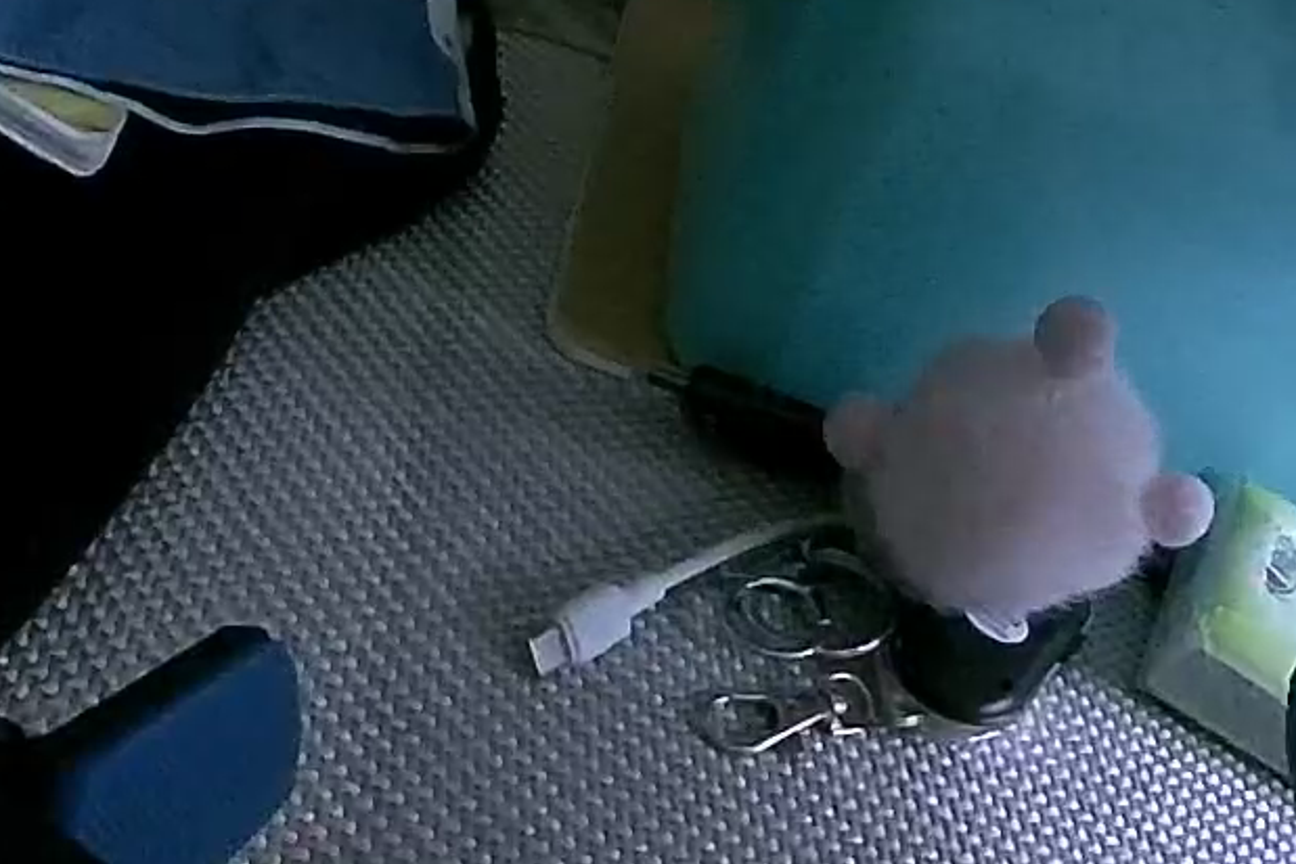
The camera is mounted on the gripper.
### Tallying items from right to left across the image, does the green packet located at (x=1271, y=586) get tallied before the pink plush toy? Format: JSON
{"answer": "yes"}

### When the pink plush toy and the green packet located at (x=1271, y=586) are slid together sideways, which edge of the green packet located at (x=1271, y=586) makes contact, right or left? Format: JSON
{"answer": "left"}

